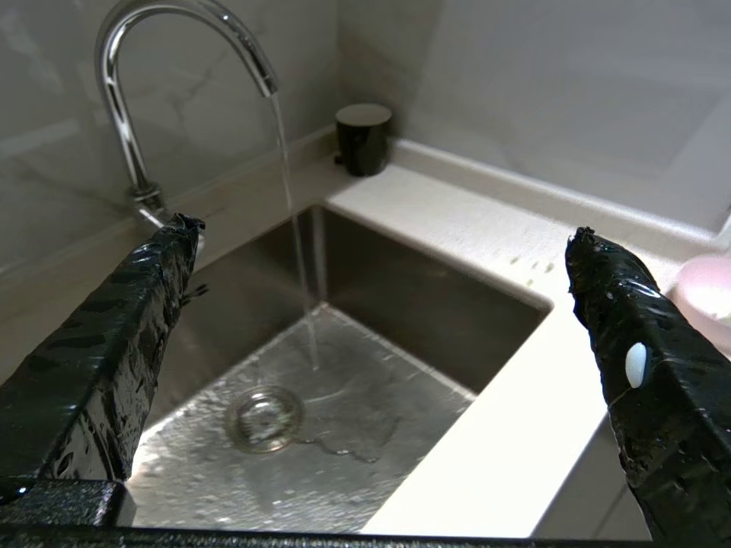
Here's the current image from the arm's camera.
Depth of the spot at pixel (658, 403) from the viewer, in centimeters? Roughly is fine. 9
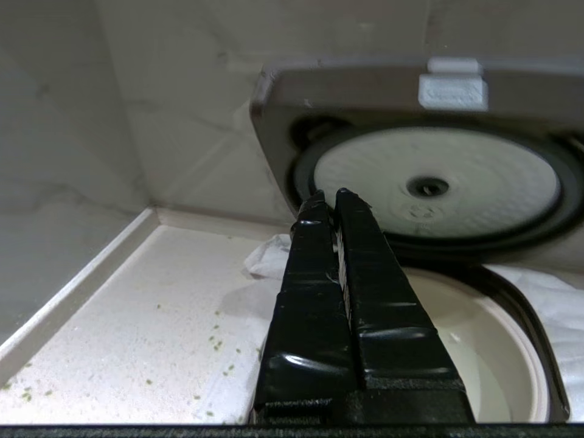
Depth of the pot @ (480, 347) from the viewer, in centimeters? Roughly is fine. 42
